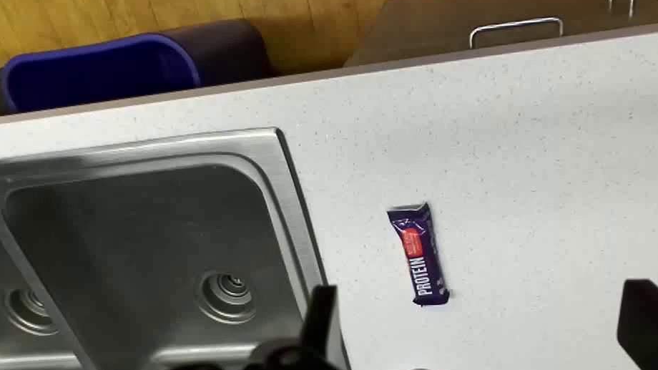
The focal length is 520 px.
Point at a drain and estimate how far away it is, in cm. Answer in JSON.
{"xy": [224, 296], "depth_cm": 92.0}
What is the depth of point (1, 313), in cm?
95.4
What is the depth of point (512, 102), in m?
0.525
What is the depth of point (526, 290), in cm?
65.0
